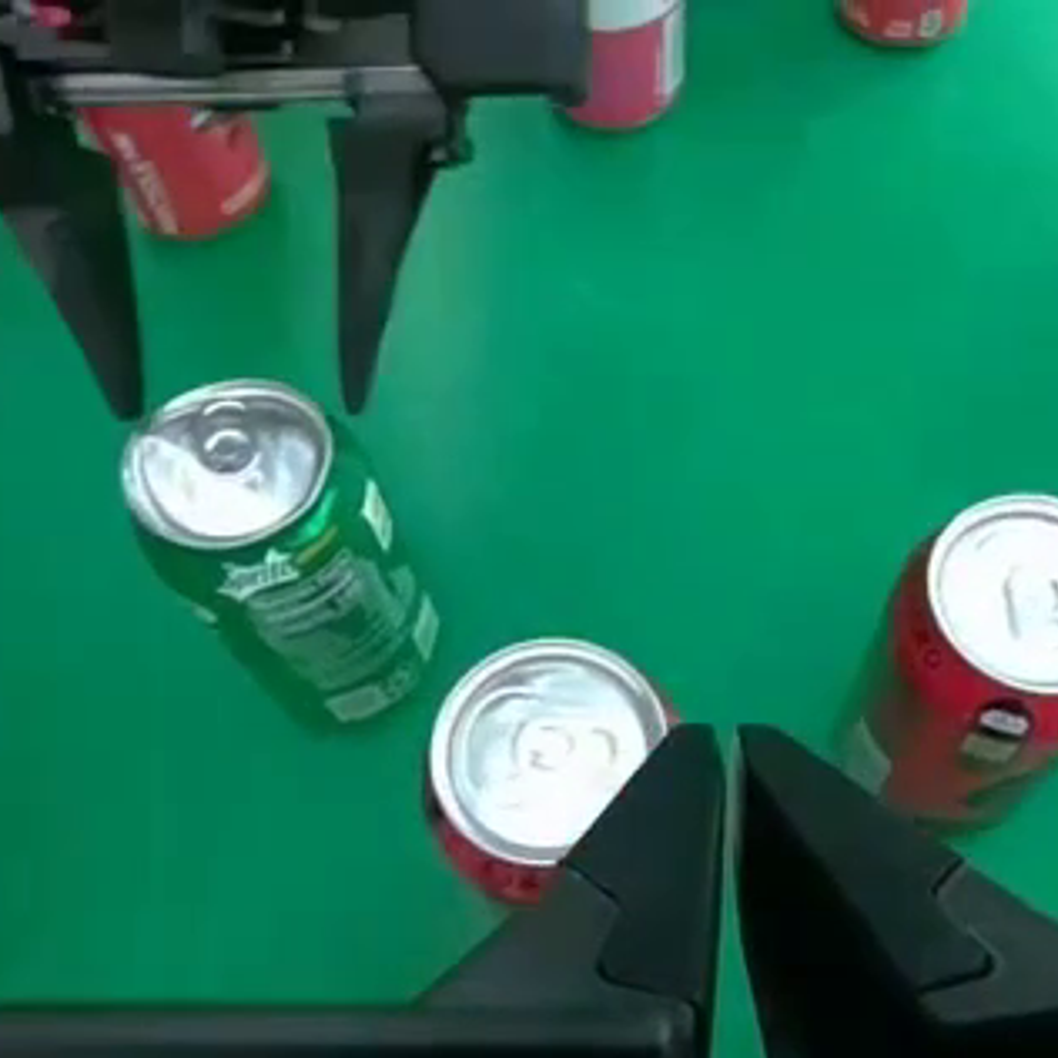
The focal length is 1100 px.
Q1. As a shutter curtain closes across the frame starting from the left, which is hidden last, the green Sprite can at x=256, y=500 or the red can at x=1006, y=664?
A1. the red can

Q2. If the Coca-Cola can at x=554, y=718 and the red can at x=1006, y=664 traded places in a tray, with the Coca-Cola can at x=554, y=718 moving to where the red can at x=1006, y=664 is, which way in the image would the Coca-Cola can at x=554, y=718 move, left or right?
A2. right

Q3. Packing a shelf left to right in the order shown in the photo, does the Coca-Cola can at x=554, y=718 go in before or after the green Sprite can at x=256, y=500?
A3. after

